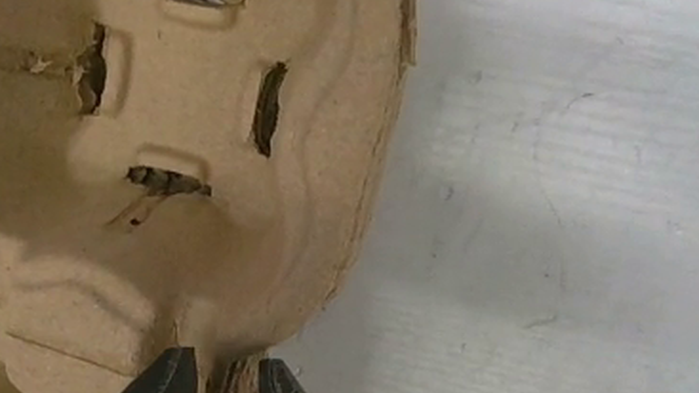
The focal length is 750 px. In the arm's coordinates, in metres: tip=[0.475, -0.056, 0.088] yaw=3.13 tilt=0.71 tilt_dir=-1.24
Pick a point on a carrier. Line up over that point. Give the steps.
Carrier: pixel (139, 67)
Where the gripper would land: (224, 371)
Error right in the picture ≈ -0.033 m
Error up in the picture ≈ 0.061 m
Picture right, in the arm's axes = (cos(yaw), sin(yaw)) = (cos(3.13), sin(3.13)) = (-1.000, 0.012)
Picture up, in the arm's axes = (-sin(yaw), cos(yaw)) = (-0.012, -1.000)
Move = error right × picture right + error up × picture up = -0.033 × (-1.000, 0.012) + 0.061 × (-0.012, -1.000) = (0.032, -0.061) m
Target = tip + move = (0.475, -0.056) + (0.032, -0.061) = (0.507, -0.117) m
Distance to move = √(0.032² + (-0.061)²) = 0.069 m
Lined up before moving (within 0.02 m)? 0.069 ≥ 0.02, so no
